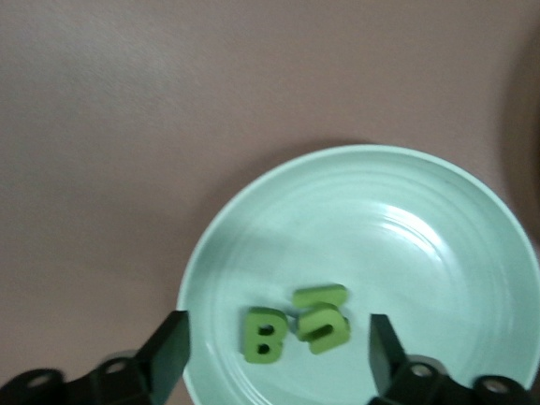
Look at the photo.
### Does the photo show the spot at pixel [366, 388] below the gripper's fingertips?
Yes

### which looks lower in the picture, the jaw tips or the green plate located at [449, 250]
The jaw tips

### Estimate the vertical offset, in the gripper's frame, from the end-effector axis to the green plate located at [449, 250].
2.9 cm up

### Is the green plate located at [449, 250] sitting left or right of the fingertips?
Right

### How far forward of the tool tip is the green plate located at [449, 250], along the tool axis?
4.5 cm

